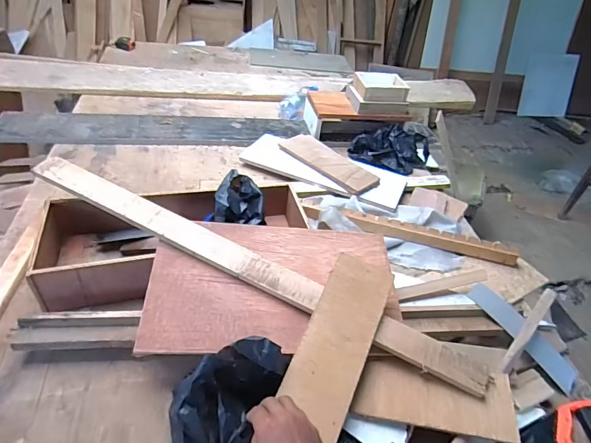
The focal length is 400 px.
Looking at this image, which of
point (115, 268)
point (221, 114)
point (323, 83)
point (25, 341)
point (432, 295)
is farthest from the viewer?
point (323, 83)

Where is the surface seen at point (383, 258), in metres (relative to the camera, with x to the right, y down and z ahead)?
(0.192, 0.080, 0.853)

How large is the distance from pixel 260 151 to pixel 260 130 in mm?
163

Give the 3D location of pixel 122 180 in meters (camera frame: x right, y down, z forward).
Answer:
(-0.492, -0.118, 1.154)

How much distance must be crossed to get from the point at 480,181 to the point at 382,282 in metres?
1.445

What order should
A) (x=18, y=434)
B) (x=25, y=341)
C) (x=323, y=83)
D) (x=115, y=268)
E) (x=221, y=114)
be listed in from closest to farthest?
1. (x=18, y=434)
2. (x=25, y=341)
3. (x=115, y=268)
4. (x=221, y=114)
5. (x=323, y=83)

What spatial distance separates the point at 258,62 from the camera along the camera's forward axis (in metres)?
1.996

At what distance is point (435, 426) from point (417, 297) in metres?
0.301

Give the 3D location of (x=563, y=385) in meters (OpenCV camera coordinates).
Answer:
(0.534, 0.327, 0.767)

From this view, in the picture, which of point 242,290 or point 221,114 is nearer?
point 242,290

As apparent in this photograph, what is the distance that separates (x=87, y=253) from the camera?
906mm

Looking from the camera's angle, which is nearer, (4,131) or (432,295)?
(432,295)

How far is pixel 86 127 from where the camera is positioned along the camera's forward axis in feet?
4.379

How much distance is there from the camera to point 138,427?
65.7cm

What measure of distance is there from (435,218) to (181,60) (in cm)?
145.6

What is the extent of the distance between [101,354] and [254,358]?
12.23 inches

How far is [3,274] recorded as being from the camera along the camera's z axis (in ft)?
2.728

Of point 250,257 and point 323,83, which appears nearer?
point 250,257

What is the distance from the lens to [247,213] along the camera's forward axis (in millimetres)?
907

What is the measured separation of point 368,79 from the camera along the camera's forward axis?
1.381m

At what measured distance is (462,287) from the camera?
2.965 ft

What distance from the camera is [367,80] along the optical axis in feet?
4.498

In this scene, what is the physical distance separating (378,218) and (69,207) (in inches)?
29.07
